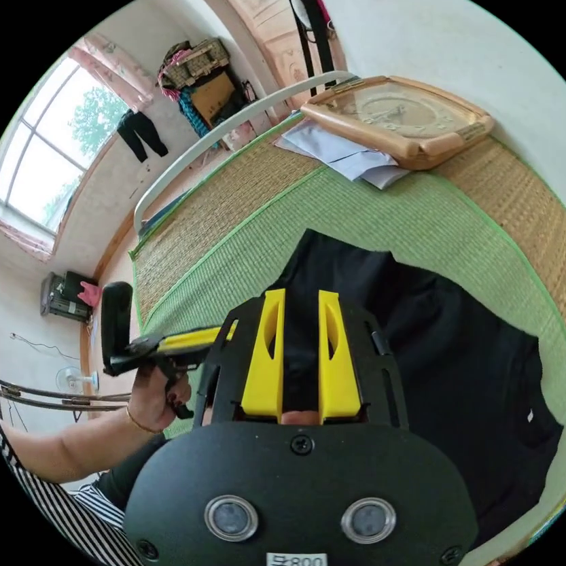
> Which of point (228, 196) and point (431, 260) is the camera farther from?
(1) point (228, 196) (2) point (431, 260)
(1) point (228, 196)
> how much behind point (431, 277) is point (257, 217)
(1) 0.286 metres (2) 0.449 metres (3) 0.182 metres
(3) 0.182 metres
> dist point (431, 260) to point (164, 164)?
(1) 3.174 metres (2) 1.988 metres
(1) 3.174 metres
